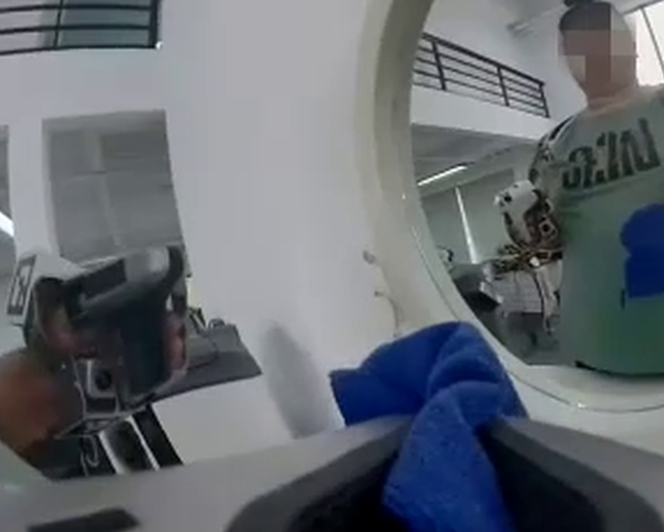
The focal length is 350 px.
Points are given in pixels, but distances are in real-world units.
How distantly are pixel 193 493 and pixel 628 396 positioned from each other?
374 millimetres

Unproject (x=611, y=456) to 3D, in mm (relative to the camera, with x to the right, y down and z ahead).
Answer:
(60, 47, 58)

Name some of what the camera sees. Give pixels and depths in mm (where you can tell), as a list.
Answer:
- mirror (623, 142)
- cloth (443, 452): 81 mm

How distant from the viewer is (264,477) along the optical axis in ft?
0.24

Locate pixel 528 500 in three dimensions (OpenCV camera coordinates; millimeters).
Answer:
(43, 59, 67)

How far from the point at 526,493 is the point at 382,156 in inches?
17.00

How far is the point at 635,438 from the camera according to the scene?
0.23 m

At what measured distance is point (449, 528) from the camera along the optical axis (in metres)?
0.07

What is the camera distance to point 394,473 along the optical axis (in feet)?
0.27

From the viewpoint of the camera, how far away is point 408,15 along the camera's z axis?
37.6 cm

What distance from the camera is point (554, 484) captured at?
0.194ft

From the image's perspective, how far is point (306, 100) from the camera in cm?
63.1

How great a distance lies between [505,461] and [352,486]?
3.9 cm

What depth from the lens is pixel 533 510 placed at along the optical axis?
6.6 centimetres
